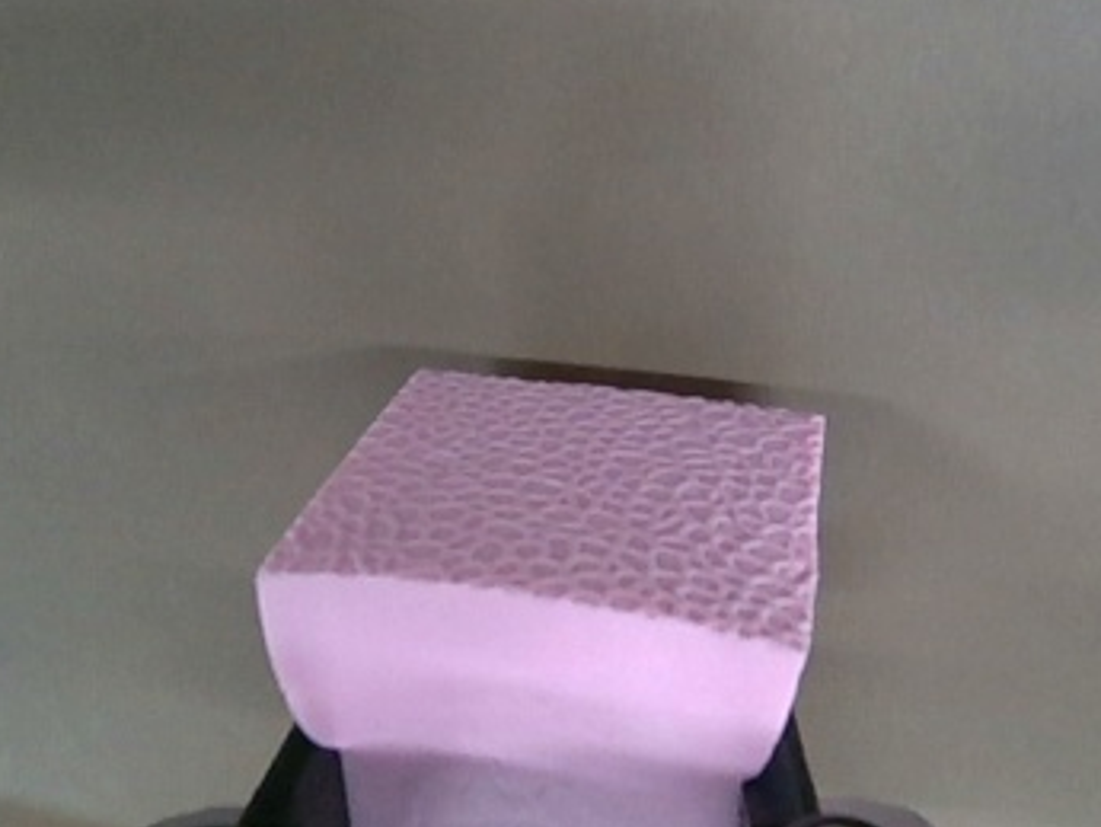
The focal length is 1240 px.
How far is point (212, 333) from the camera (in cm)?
20.1
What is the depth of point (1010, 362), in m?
0.191
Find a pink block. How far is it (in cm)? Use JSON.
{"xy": [540, 601], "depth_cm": 13.0}
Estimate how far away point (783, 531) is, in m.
0.149
